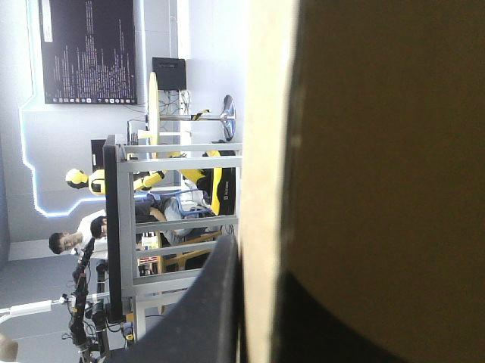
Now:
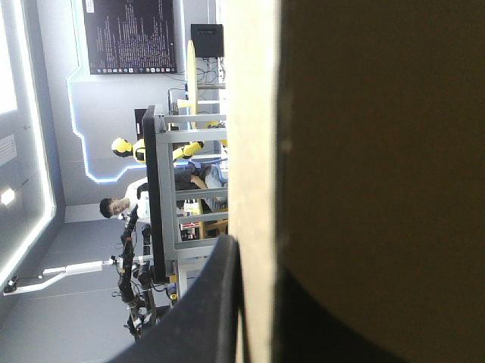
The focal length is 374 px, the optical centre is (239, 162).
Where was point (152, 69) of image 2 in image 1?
[111, 100]
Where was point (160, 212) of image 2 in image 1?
[118, 245]
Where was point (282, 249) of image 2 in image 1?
moved
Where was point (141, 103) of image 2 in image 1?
[98, 133]
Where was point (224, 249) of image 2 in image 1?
on the gripper
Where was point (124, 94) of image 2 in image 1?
[81, 125]
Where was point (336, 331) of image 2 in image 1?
on the gripper
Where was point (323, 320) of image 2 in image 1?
on the gripper
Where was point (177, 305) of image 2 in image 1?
on the gripper
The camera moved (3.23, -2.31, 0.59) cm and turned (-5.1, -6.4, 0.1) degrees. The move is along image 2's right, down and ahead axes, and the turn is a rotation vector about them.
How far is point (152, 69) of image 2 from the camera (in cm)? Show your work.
Same point in image 1: (111, 100)
Lens distortion: small
With the camera's turn undone = (111, 100) rotated by (5.1, 6.4, -0.1) degrees = (154, 68)
Disparity in x = 154 - 152 = 2 px, too small to triangulate
Estimated depth ≈ 497.4 cm
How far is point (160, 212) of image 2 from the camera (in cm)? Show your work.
Same point in image 1: (118, 245)
Lens distortion: small
With the camera's turn undone = (118, 245) rotated by (5.1, 6.4, -0.1) degrees = (164, 209)
Disparity in x = 164 - 160 = 4 px, too small to triangulate
Estimated depth ≈ 266.3 cm
